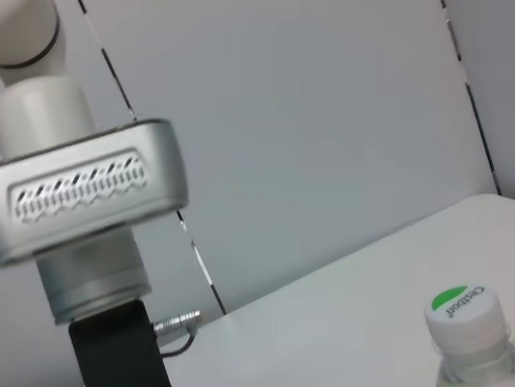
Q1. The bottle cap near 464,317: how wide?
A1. Something like 3.1 centimeters.

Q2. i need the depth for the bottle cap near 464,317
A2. Roughly 26.1 centimeters from the viewpoint.

